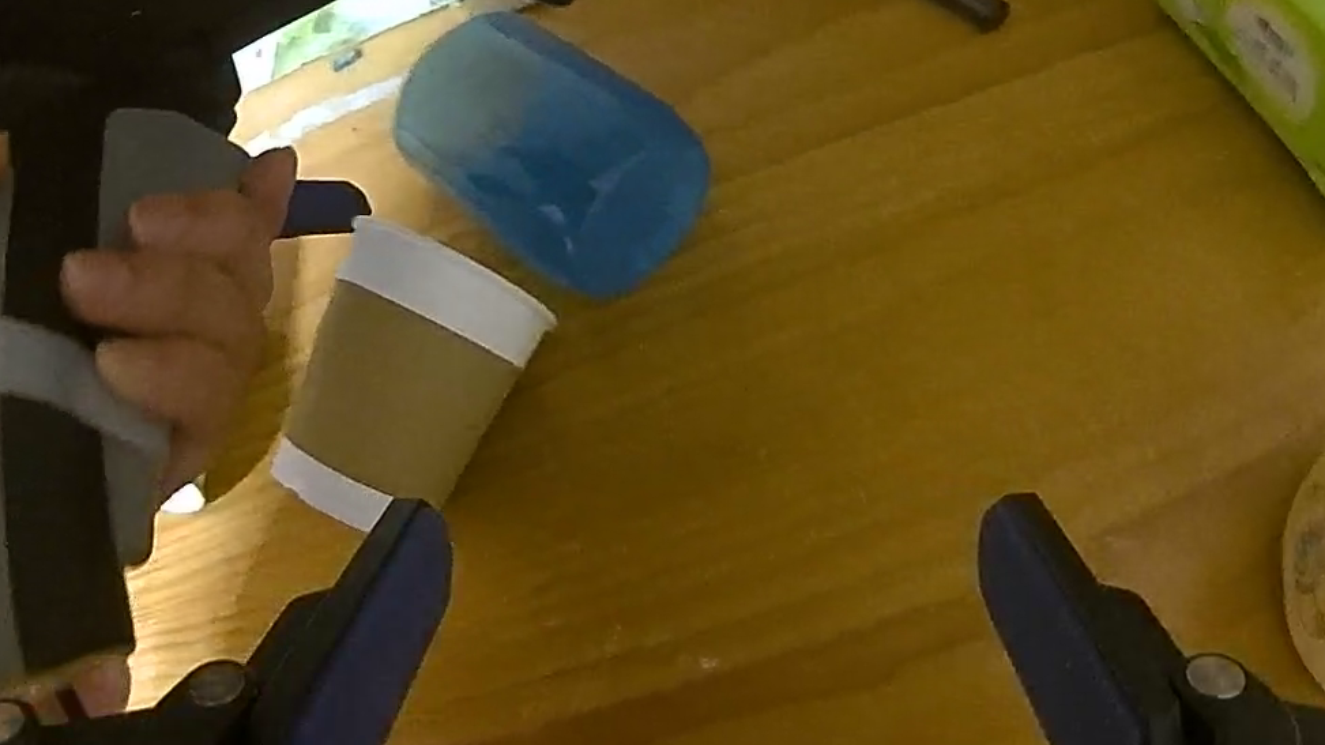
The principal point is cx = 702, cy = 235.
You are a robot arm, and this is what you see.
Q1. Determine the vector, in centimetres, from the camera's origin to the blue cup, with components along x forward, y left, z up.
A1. (24.7, 4.8, 3.8)

